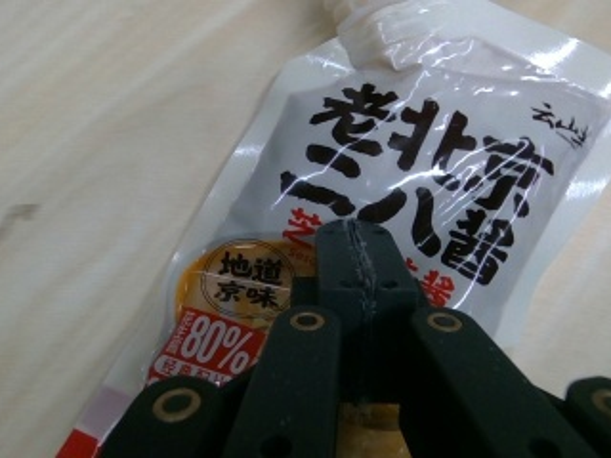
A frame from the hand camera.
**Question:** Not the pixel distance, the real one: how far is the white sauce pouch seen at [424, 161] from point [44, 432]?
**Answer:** 11.7 centimeters

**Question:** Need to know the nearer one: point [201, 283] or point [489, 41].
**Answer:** point [201, 283]

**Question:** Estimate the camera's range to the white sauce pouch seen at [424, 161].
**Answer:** 10.0 centimeters

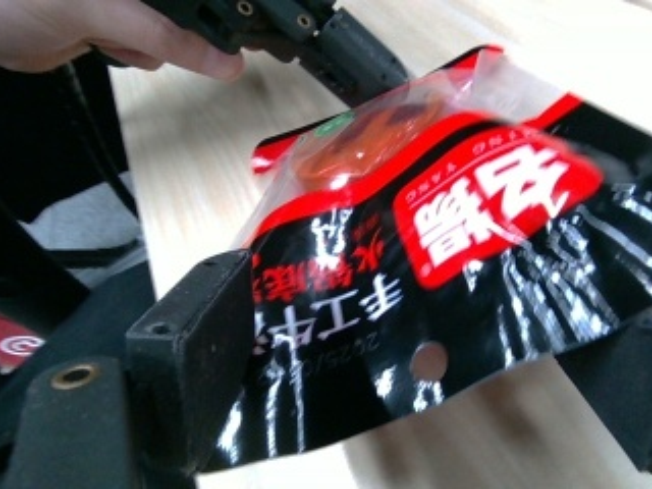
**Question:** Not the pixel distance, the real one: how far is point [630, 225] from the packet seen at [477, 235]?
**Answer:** 2.7 centimeters

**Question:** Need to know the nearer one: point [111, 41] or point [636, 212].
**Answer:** point [636, 212]

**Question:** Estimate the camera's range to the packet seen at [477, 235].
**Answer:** 9.0 centimeters

